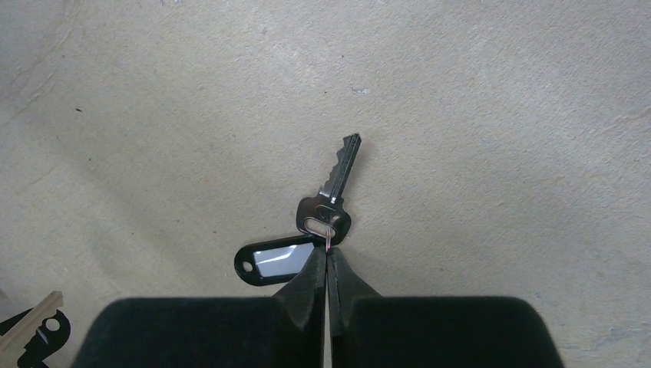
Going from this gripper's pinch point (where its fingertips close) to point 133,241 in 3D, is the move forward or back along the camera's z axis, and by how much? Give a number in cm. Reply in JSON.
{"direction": "forward", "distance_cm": 2.3}

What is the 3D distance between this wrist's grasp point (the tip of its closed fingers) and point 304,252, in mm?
13

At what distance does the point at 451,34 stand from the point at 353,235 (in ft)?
0.31

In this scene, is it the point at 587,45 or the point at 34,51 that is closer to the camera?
the point at 587,45

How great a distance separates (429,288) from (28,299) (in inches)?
8.76

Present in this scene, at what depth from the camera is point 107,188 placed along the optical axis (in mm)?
168

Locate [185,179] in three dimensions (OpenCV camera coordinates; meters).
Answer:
(-0.071, -0.004, 0.160)

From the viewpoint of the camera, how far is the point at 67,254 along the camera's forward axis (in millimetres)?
179

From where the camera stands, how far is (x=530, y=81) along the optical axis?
13.0 centimetres

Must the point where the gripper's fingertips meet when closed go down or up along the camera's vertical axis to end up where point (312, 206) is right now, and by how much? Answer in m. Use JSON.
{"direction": "up", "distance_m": 0.018}

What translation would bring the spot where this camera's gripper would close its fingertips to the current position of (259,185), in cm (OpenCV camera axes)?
(-3.2, -2.7, 0.7)

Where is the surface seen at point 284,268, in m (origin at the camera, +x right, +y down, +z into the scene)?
(-0.022, 0.038, 0.157)

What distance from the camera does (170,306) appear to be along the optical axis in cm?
3.4

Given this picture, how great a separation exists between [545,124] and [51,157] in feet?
0.77

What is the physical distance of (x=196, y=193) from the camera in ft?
0.53

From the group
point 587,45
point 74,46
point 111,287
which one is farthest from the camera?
point 111,287

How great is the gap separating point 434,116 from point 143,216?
148 mm

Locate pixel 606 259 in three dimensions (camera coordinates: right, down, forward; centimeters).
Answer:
(11.5, 3.0, 13.8)

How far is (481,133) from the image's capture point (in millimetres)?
136

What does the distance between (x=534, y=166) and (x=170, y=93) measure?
0.536 ft

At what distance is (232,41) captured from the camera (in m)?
0.15

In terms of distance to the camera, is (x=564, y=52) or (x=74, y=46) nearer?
(x=564, y=52)

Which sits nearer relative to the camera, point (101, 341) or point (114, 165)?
point (101, 341)

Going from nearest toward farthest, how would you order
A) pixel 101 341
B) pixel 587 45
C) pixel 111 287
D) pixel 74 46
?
pixel 101 341 → pixel 587 45 → pixel 74 46 → pixel 111 287

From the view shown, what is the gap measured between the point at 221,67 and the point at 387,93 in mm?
74

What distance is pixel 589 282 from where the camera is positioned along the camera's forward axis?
0.14 meters

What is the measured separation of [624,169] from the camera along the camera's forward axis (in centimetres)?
13.1
